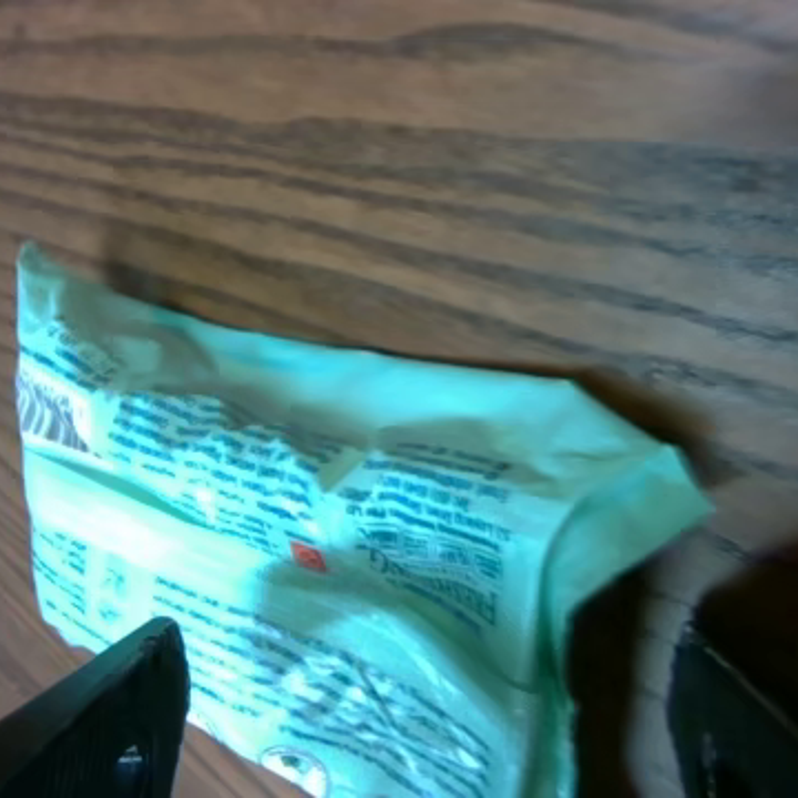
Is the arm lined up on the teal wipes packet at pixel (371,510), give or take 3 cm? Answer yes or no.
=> yes
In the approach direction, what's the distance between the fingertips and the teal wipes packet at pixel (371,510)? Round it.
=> 0.01 m
